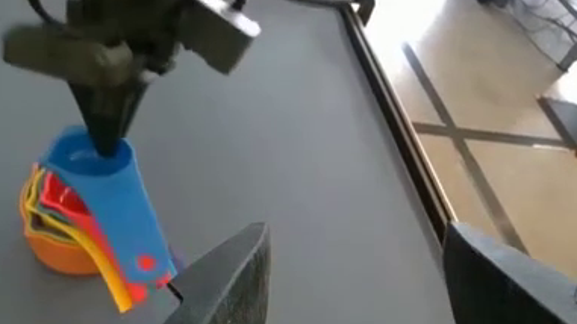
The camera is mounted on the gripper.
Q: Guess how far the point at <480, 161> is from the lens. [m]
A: Roughly 1.951 meters.
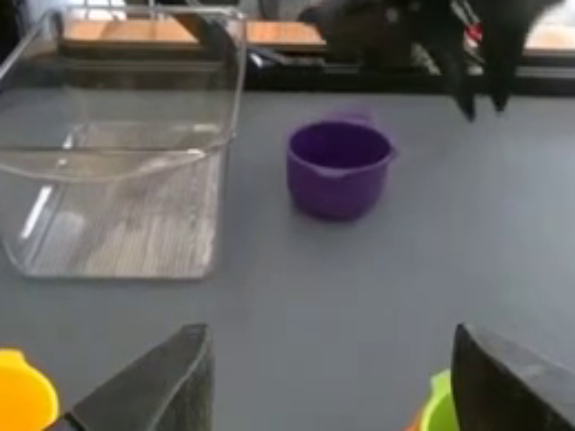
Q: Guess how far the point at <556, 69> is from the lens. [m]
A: Roughly 0.703 meters.
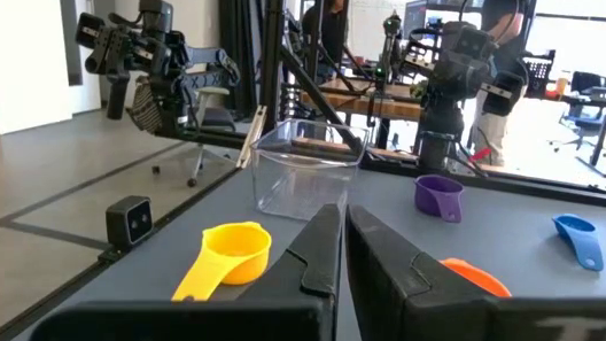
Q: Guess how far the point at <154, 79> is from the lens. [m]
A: Roughly 0.879 meters.
